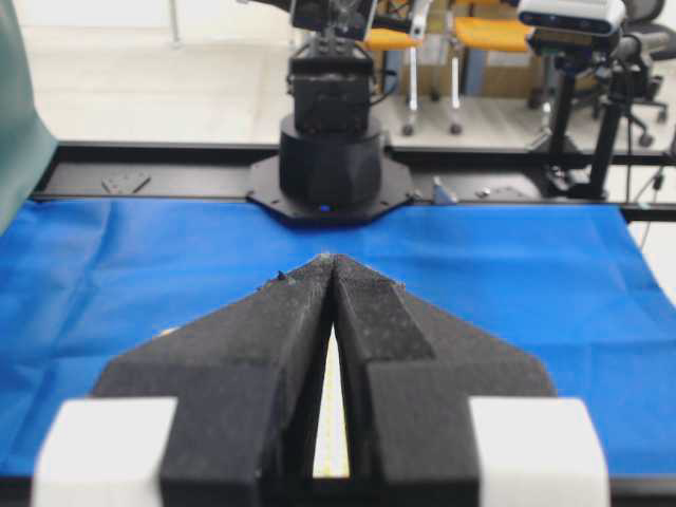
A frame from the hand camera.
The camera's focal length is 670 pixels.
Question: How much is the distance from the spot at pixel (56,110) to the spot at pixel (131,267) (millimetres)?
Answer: 2850

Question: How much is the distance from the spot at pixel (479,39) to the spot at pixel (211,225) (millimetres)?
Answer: 2386

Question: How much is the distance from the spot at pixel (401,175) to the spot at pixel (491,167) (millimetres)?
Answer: 148

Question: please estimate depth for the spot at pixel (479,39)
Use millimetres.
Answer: 2856

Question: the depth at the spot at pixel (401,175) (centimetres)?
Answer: 86.9

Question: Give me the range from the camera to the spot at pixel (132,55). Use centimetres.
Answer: 404.6

